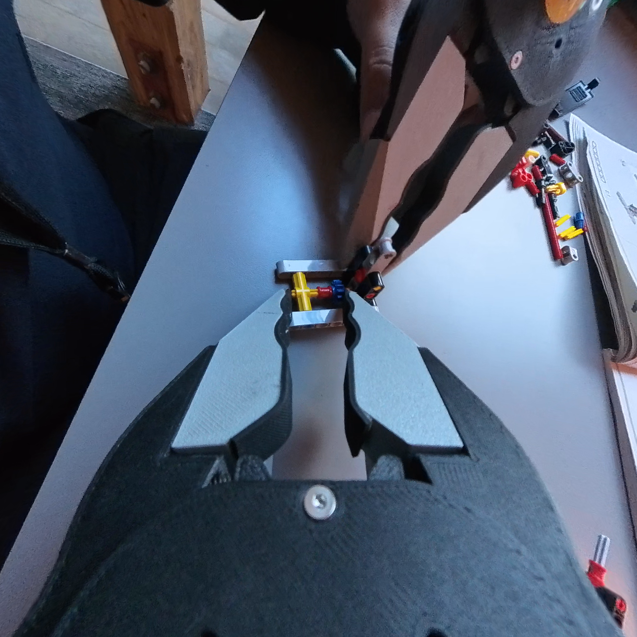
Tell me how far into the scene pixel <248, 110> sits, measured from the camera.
~17.8 cm.
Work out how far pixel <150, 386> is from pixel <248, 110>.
~18.1 cm.
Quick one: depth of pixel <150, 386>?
~12.5 cm.
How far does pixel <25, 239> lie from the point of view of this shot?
~11.2 cm.
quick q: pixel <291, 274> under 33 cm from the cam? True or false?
True.
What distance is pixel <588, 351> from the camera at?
~21.1 cm.
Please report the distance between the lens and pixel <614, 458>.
~19.2 cm.
